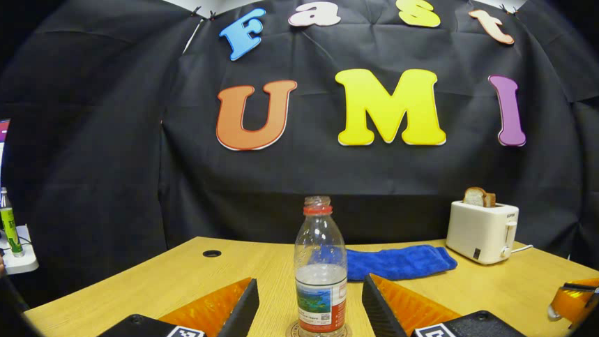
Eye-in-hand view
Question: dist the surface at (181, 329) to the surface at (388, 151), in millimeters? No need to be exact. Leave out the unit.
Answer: 616

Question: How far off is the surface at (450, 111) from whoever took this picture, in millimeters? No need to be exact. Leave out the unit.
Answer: 551

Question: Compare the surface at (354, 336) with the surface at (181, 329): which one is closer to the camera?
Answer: surface at (181, 329)

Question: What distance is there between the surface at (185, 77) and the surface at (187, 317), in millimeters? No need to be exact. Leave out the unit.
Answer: 941

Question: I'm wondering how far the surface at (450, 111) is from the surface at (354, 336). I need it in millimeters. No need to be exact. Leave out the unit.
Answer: 700

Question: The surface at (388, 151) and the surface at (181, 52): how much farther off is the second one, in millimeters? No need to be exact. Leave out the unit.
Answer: 196

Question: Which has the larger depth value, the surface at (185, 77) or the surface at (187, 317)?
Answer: surface at (185, 77)

